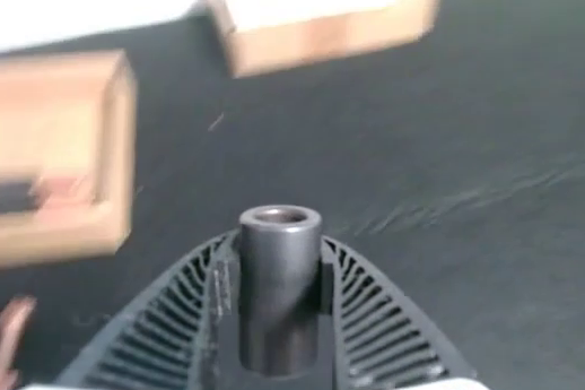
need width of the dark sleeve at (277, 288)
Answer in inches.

0.7 in

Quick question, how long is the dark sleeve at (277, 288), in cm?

4.1 cm

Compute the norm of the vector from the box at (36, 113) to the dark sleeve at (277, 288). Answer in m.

0.374 m

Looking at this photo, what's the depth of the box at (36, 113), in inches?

16.7 in

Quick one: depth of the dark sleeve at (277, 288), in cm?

12.0 cm

